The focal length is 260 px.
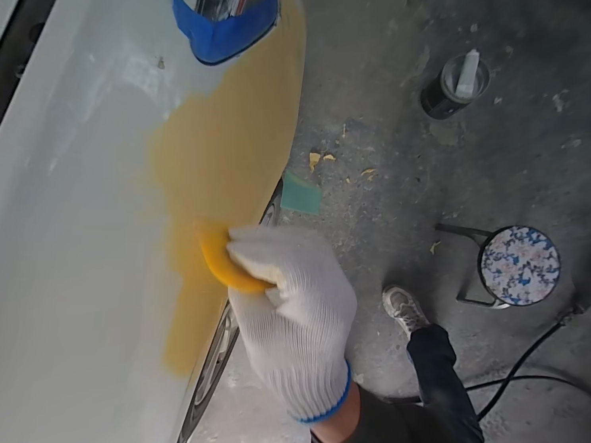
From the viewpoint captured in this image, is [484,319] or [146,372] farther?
[484,319]

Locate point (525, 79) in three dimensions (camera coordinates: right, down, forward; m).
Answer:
(0.876, -0.540, 0.977)

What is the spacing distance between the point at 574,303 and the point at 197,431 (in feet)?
4.594

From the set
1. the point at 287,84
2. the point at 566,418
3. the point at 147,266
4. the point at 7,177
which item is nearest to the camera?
the point at 7,177

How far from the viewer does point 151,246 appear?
18.9 cm

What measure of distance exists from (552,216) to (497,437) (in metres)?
0.840

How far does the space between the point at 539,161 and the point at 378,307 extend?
85.6cm

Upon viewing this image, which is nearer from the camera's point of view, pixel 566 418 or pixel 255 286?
pixel 255 286

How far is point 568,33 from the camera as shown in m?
1.054

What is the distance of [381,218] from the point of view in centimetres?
94.9

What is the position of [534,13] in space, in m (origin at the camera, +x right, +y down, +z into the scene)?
(0.863, -0.750, 0.924)

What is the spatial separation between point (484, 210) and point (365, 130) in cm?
53.9

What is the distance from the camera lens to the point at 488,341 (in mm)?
946

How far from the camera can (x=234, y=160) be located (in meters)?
0.264

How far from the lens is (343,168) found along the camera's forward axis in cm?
95.1

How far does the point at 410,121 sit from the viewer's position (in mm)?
943

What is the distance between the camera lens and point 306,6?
93.3cm

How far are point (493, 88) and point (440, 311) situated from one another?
0.867m

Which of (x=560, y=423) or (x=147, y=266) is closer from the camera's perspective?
(x=147, y=266)

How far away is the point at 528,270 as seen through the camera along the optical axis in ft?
2.410

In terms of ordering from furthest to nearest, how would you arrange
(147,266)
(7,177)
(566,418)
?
1. (566,418)
2. (147,266)
3. (7,177)

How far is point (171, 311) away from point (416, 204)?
0.941 m

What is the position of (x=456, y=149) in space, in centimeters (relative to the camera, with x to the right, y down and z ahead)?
(60.3, -27.1, 95.7)
